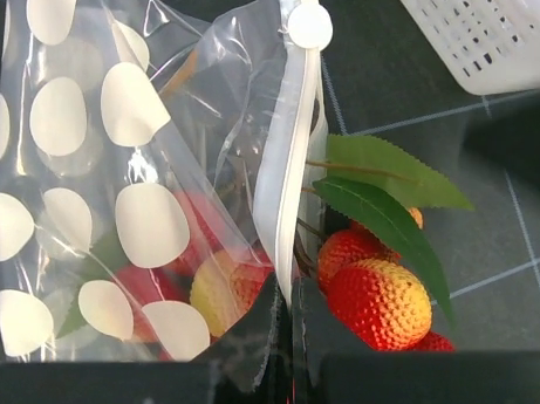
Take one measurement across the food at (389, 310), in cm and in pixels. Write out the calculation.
Real span ~ 3.7 cm
Endpoints: (344, 265), (421, 342)
Span in pixels = sqrt((421 - 344)**2 + (342 - 265)**2) = 109 px
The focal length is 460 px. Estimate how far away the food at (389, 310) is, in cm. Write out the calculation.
Depth = focal length * real span / span in pixels = 460 * 3.7 / 109 = 15.6 cm
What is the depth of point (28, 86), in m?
0.206
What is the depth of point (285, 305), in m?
0.115
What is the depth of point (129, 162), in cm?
19.2
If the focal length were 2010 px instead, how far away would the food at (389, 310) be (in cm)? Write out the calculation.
Depth = focal length * real span / span in pixels = 2010 * 3.7 / 109 = 68.2 cm
